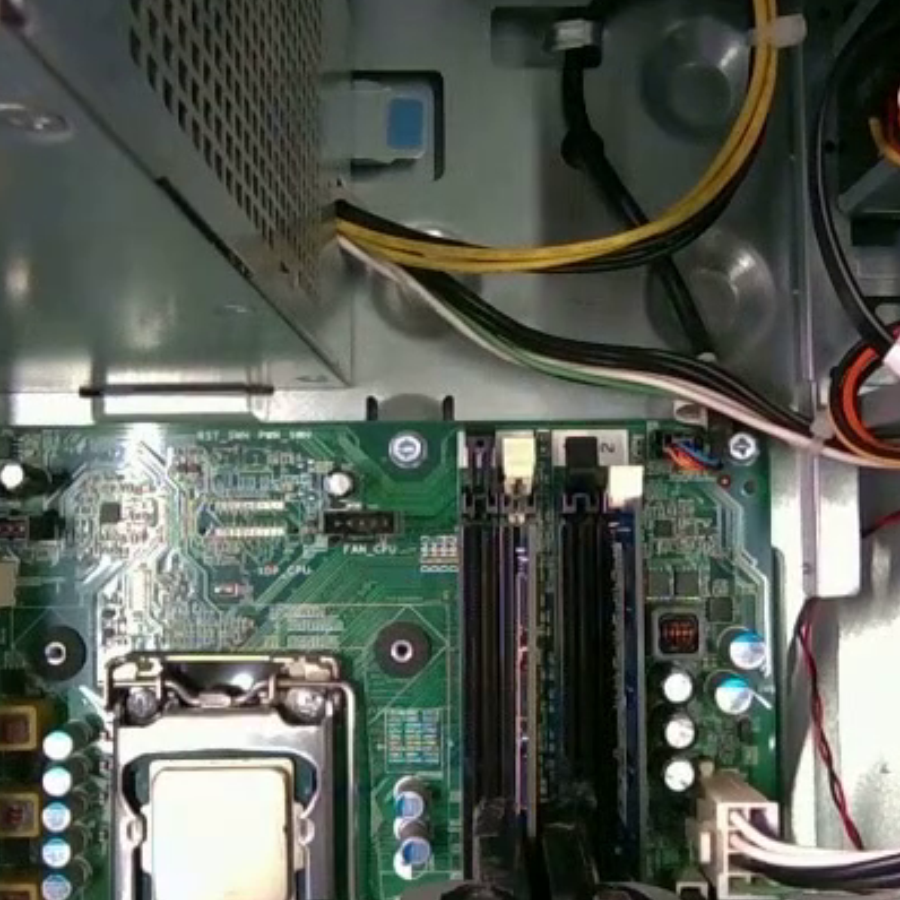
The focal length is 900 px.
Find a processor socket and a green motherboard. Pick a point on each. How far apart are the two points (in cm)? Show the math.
Processor socket: at (222, 826), depth ≈ 18.5 cm
Green motherboard: at (277, 546), depth ≈ 19.4 cm
Gap across the image ≈ 5.9 cm
Depth gap = 19.4 − 18.5 = 0.9 cm
Total distance = √(gap across the image² + depth gap²) = √(5.9² + 0.9²) = 6.0 cm
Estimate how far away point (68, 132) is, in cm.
7.0
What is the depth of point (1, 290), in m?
0.118
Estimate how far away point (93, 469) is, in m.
0.195
